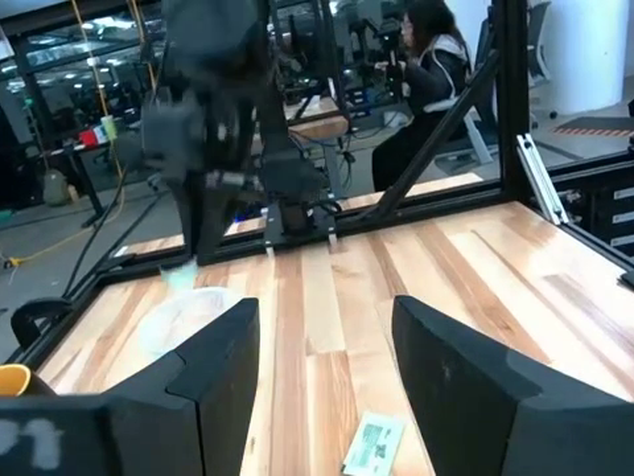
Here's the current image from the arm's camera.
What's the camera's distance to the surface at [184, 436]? 2.0 inches.
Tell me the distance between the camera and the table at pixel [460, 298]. Close to 20.0 inches.
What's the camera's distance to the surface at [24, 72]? Close to 158.1 inches.
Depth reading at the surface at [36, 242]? It's about 148.7 inches away.
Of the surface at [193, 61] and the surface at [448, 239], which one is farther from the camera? Farther: the surface at [448, 239]
